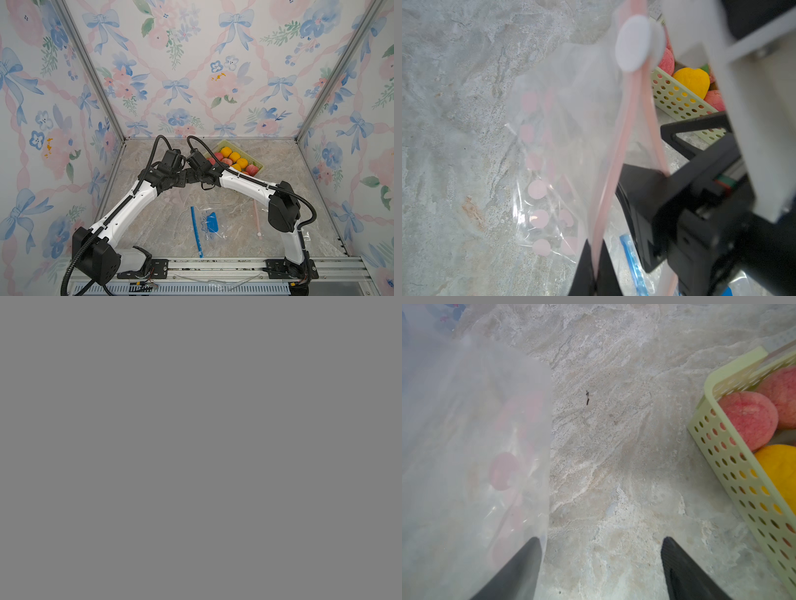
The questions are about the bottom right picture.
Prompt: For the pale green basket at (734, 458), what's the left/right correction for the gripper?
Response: 13 centimeters to the right

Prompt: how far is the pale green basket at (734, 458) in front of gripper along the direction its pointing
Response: 8 centimeters

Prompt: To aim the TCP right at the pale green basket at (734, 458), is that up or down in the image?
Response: up

